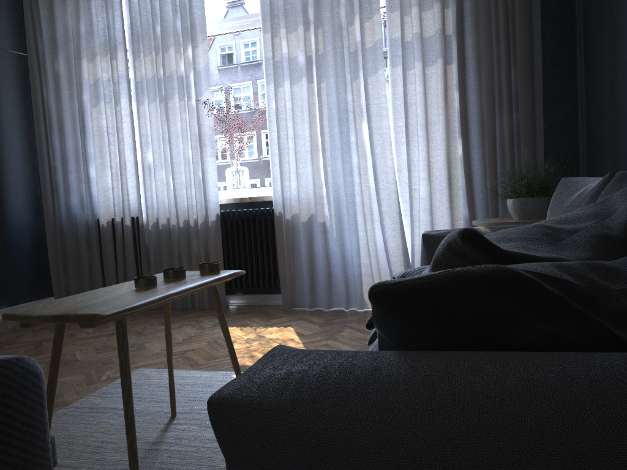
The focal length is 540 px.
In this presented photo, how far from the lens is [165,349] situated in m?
3.02

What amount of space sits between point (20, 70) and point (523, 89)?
13.2 feet

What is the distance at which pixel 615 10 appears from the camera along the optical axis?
2.49m

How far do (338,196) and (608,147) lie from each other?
1.68 m

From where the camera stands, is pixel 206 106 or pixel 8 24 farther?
pixel 8 24

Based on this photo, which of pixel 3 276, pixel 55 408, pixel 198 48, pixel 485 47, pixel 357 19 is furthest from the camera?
pixel 3 276

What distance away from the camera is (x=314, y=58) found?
375 cm

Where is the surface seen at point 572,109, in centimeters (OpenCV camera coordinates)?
(165, -86, 347)

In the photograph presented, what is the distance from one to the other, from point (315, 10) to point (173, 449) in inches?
118

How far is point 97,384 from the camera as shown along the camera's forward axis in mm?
2480

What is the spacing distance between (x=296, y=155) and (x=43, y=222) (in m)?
2.49

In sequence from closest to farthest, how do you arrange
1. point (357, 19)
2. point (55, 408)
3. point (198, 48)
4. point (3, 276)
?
1. point (55, 408)
2. point (357, 19)
3. point (198, 48)
4. point (3, 276)

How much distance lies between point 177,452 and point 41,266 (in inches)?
143

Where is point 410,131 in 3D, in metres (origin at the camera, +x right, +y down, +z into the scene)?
(0.64, -0.73, 3.56)

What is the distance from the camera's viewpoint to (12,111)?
4.50m

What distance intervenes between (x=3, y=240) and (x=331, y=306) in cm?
271

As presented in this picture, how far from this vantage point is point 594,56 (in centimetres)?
298

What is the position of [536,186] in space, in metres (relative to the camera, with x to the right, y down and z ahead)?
(1.08, -0.28, 2.64)

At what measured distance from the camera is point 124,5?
15.0ft

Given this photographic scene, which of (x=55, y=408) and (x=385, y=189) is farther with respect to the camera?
(x=385, y=189)

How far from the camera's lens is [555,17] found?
3452 millimetres

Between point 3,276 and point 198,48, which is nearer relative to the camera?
point 198,48

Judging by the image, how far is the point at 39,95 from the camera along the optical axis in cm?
445
